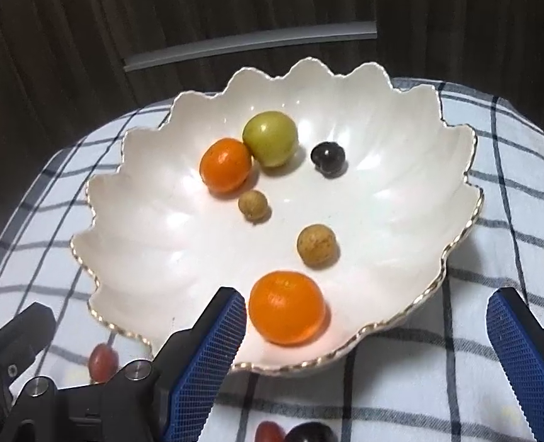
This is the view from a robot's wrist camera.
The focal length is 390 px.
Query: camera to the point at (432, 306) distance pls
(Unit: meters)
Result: It's 0.222 meters away.
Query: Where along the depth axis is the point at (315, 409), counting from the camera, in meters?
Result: Around 0.203 meters.
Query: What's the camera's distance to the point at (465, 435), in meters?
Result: Its depth is about 0.164 meters.
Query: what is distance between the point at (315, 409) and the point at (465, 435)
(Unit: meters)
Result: I get 0.084 meters.
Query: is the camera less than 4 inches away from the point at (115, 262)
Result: no
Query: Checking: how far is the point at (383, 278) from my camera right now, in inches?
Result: Depth: 9.2 inches.
